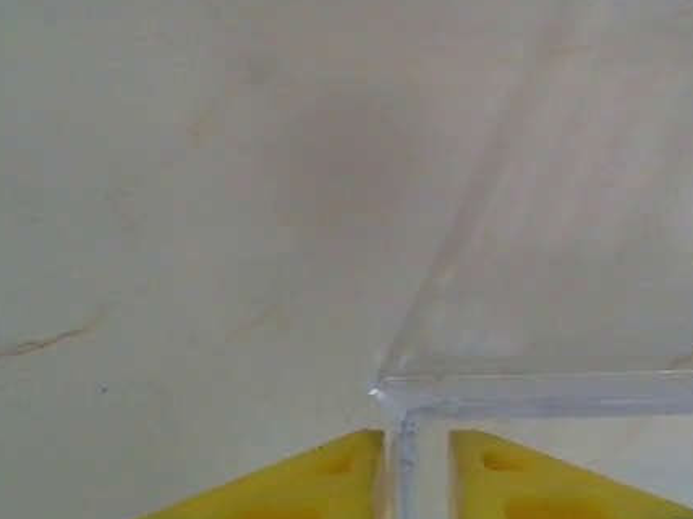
What's the z-distance of pixel 323,0 from the camera? Use millimeters. No need to be exact. Return JSON.
=> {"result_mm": 127}
How far is pixel 335,385 from where the picture was taken? Use millimeters. No need to be exact. Return JSON.
=> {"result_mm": 142}
Q: distance between pixel 162,185 and pixel 335,385? Use millimeters. No need to be exact. Return JSON.
=> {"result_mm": 56}
Could you estimate how far pixel 162,185 is from the camera? Use millimeters. No need to be exact. Return JSON.
=> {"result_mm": 134}
How far away does pixel 237,47 sit from the point where this was shot? Use millimeters. No need to be exact. Return JSON.
=> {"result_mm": 129}
Where along the depth axis is pixel 460,49, counting from the camera? Use millimeters. No need to be exact. Return JSON.
=> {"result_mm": 128}
In the actual world, pixel 669,453 is how far from pixel 460,49? Use millimeters. No need to be exact. Return JSON.
=> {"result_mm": 104}
